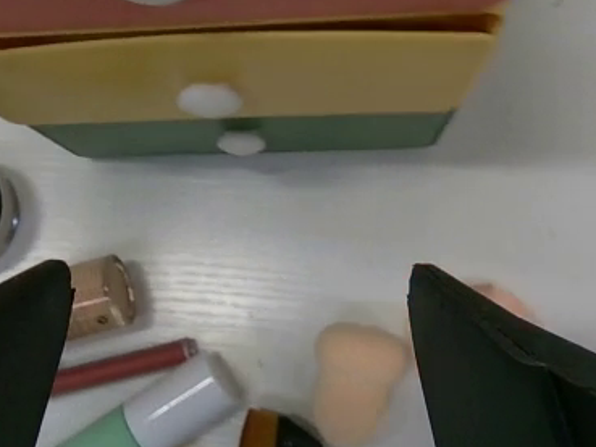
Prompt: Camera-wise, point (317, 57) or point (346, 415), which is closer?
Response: Point (317, 57) is nearer.

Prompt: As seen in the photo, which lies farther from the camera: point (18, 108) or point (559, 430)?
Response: Point (18, 108), it's more distant.

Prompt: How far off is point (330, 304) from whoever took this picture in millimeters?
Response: I'd say 315 mm.

